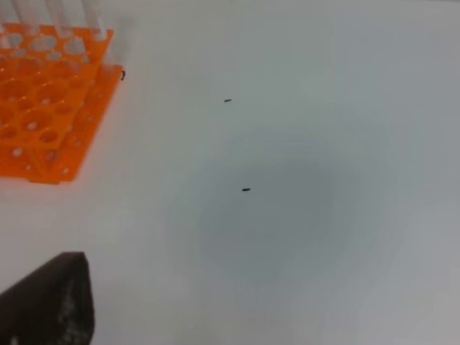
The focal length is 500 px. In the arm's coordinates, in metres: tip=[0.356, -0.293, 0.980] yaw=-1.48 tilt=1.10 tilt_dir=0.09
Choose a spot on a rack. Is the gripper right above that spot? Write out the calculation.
Rack: at (39, 124)
Spot straight below the gripper: below the image
Gap right in the image ≈ -0.204 m
Gap up in the image ≈ 0.267 m
Image right, in the arm's axes = (cos(yaw), sin(yaw)) = (cos(-1.48), sin(-1.48)) = (0.091, -0.996)
Image up, in the arm's axes = (-sin(yaw), cos(yaw)) = (0.996, 0.091)
Move = gap right × image right + gap up × image up = -0.204 × (0.091, -0.996) + 0.267 × (0.996, 0.091) = (0.247, 0.227) m
Target = tip + move = (0.356, -0.293) + (0.247, 0.227) = (0.603, -0.066) m
Distance to move = √(0.247² + 0.227²) = 0.335 m
Lined up (within 0.02 m)? 0.335 ≥ 0.02, so no
